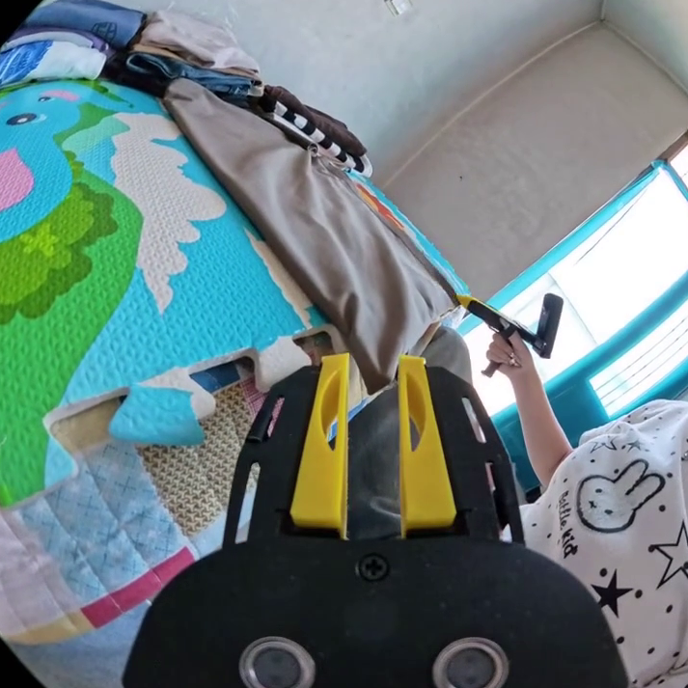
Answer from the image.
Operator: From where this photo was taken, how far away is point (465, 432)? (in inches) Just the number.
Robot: 3.0
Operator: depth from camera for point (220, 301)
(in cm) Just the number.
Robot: 18.3
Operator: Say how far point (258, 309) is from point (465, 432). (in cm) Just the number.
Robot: 16.9
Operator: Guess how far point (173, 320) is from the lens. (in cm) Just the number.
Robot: 15.1
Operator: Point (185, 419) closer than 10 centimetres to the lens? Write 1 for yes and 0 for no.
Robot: 0
